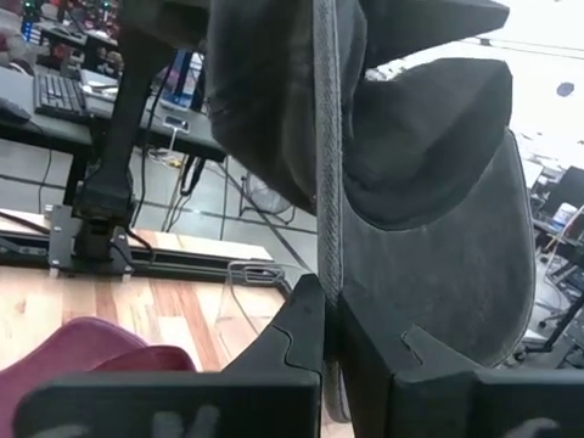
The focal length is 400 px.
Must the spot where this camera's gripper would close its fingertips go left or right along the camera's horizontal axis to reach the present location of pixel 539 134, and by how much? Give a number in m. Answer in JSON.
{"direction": "right", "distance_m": 2.417}

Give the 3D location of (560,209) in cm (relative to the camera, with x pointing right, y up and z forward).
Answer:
(211.7, 7.2, 309.8)

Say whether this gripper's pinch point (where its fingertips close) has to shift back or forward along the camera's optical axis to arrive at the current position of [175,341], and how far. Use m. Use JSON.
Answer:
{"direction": "forward", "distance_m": 0.469}

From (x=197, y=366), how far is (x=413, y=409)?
21.54 inches

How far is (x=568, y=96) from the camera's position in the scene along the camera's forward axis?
3.69m

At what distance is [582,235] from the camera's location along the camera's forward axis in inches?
115.99

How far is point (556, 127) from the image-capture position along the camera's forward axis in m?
3.79

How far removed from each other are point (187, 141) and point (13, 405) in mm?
881

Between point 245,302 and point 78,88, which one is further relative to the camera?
point 78,88

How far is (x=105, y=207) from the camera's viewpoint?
1.925ft

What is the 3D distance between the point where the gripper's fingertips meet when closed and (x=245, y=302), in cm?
65.8

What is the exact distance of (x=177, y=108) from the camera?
139.6 centimetres

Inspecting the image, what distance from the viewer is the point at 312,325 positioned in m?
0.07

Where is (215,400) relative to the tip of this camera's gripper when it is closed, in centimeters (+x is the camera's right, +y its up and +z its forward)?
(-1.7, 0.2, -7.3)

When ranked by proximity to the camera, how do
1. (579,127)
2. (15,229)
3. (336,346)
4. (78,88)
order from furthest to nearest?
(579,127) → (78,88) → (15,229) → (336,346)

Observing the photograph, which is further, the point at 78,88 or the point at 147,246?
the point at 78,88

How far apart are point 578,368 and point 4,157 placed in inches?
167.90

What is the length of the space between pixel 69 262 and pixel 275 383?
2.219ft

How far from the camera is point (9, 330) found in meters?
0.48

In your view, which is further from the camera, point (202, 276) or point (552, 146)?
point (552, 146)

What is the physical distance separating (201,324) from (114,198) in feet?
0.78

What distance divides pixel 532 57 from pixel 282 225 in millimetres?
2915

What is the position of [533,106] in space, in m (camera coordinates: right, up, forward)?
(2.400, 1.118, 3.906)

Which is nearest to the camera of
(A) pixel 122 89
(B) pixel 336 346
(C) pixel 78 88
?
(B) pixel 336 346

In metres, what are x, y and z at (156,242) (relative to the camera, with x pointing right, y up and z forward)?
(-0.271, -0.047, 0.787)

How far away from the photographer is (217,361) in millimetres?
572

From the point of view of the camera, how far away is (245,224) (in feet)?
11.04
